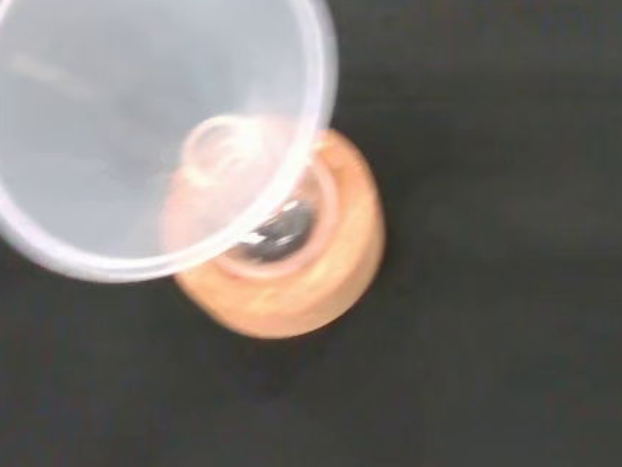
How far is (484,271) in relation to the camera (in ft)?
1.10

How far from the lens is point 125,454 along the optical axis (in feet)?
1.11

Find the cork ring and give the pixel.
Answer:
(308, 285)

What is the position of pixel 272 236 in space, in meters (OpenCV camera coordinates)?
(-0.014, 0.001, 0.326)

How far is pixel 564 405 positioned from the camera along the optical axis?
31.5cm

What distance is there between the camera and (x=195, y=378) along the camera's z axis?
1.123 ft

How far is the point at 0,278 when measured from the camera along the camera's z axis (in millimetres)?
370

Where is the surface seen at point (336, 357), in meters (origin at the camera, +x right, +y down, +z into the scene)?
(0.010, 0.047, 0.335)

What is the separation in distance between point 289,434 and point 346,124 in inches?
5.00

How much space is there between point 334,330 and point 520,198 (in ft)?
0.29

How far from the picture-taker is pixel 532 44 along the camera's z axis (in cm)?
36.5

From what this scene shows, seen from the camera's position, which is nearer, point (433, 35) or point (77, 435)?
point (77, 435)

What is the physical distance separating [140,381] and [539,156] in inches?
7.02

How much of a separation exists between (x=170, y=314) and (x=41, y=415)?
0.06 meters

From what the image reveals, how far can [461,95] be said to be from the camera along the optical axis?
0.36m

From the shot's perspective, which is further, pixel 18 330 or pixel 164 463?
pixel 18 330

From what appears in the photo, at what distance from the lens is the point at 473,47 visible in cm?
36.9
